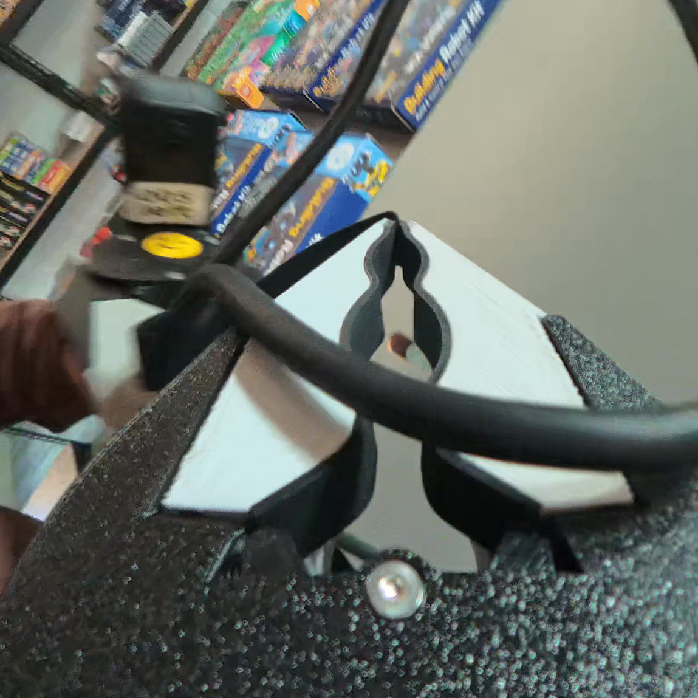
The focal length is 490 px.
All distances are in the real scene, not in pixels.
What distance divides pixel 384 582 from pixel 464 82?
0.623 metres

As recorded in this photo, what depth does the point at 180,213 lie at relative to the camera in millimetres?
263

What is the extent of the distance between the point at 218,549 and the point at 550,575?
0.039m

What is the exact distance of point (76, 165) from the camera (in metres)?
2.440

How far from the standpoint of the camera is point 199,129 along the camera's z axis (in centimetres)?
22.0

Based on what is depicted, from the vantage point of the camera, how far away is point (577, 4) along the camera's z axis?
466 millimetres

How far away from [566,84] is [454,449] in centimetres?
51.0

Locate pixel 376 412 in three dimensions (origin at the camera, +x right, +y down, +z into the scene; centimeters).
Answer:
(0.4, 0.8, 7.1)

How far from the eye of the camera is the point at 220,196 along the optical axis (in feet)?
2.698

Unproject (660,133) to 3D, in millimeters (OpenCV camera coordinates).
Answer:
(255, -176, 354)

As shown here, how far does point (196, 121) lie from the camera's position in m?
0.216

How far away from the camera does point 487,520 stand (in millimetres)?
72

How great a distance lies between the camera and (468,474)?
7.0cm

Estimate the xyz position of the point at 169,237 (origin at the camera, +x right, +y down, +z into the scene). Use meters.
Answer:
(-0.094, -0.061, 0.264)

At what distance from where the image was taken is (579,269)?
0.368 metres
